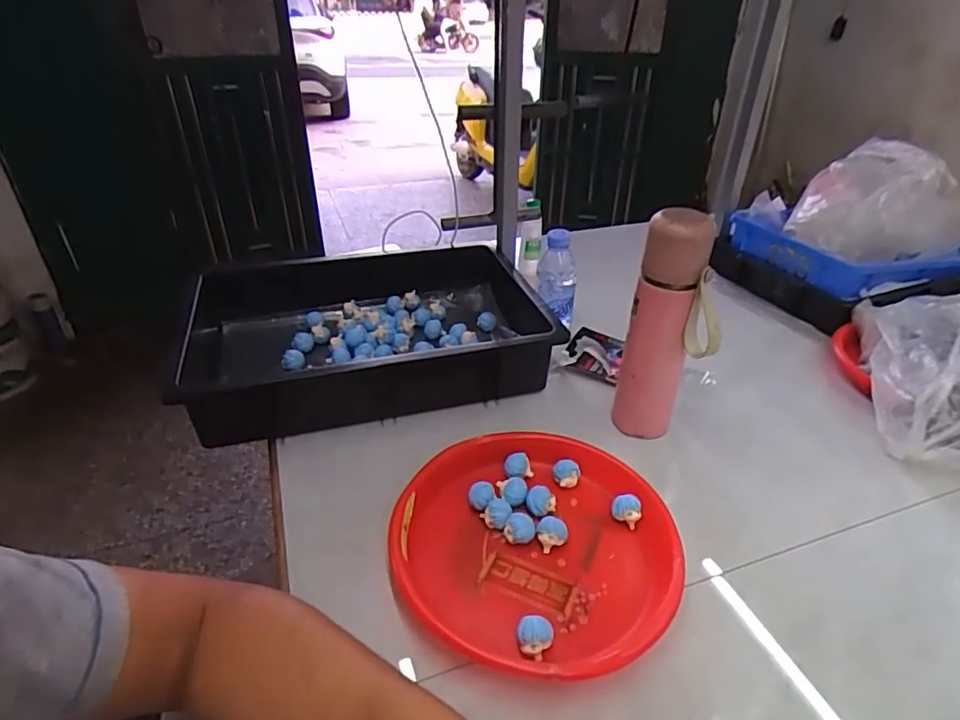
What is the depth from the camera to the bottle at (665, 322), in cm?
59.1
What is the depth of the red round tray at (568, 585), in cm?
51.2
